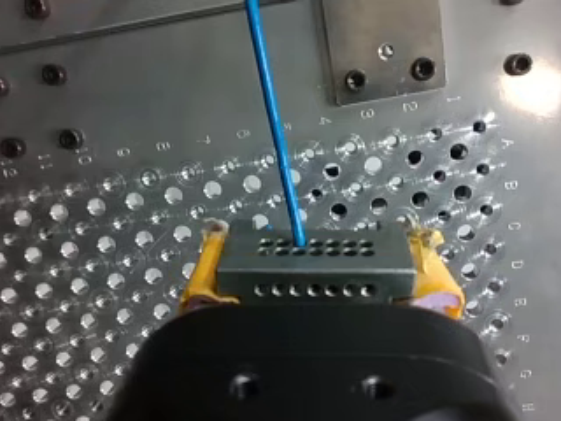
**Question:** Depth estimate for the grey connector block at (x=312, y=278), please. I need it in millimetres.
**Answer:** 112 mm

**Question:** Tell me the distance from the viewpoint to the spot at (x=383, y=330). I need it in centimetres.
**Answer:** 8.1 cm

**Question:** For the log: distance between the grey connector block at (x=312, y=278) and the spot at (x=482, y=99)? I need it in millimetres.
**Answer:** 184 mm

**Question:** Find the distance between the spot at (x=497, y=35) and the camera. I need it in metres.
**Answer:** 0.249 m

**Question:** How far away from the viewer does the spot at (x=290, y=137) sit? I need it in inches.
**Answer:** 10.2 in

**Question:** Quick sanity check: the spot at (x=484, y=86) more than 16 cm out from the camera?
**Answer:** Yes

